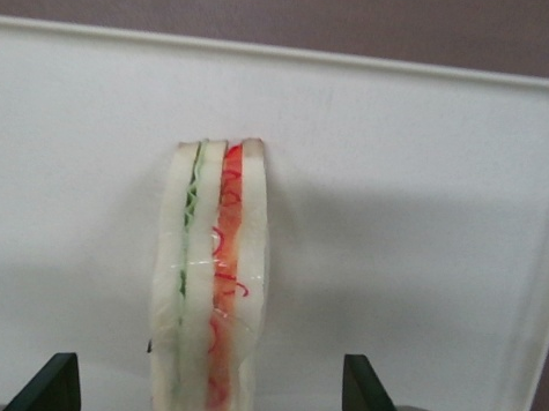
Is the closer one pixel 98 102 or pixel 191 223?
pixel 191 223

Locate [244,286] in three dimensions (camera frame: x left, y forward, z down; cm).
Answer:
(1.3, 18.3, 3.4)

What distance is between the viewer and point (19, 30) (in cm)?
22.8

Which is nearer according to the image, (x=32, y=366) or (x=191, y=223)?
(x=191, y=223)

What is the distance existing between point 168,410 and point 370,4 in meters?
0.21

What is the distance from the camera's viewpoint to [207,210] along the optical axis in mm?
197

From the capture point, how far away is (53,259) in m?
0.25

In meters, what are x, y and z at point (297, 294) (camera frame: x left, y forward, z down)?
(-0.013, 0.265, 0.053)

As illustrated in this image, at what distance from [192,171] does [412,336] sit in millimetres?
167

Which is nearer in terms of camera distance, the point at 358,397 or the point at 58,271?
the point at 358,397

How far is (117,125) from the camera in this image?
24.0 centimetres

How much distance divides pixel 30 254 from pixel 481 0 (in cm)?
28.2

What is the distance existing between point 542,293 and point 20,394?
0.28m

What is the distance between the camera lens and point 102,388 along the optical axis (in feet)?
0.90

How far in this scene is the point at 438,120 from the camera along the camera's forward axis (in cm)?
24.7

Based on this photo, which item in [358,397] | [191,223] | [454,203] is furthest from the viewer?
[454,203]

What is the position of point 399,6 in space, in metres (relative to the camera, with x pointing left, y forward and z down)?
(-0.064, 0.235, -0.102)

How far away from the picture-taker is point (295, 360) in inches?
10.78

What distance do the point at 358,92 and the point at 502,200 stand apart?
4.01 inches

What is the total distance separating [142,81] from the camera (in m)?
0.24

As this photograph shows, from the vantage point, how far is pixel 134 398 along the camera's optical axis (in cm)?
27.5

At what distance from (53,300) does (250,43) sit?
0.614ft

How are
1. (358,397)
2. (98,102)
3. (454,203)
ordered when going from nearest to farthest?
(358,397) → (98,102) → (454,203)
